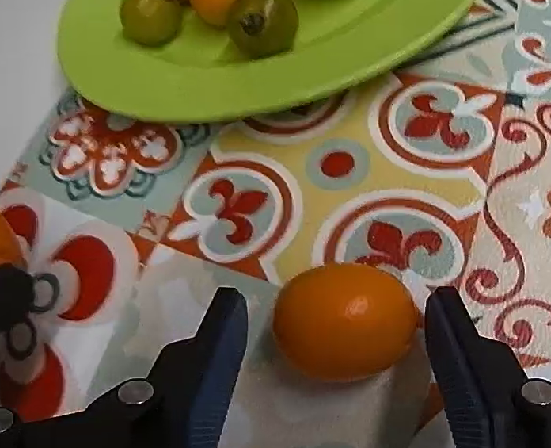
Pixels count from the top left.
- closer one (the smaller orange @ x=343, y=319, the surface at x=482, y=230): the smaller orange @ x=343, y=319
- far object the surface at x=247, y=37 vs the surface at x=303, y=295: the surface at x=247, y=37
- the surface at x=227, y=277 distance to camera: 15.4 cm
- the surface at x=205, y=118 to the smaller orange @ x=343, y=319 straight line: 8.5 cm
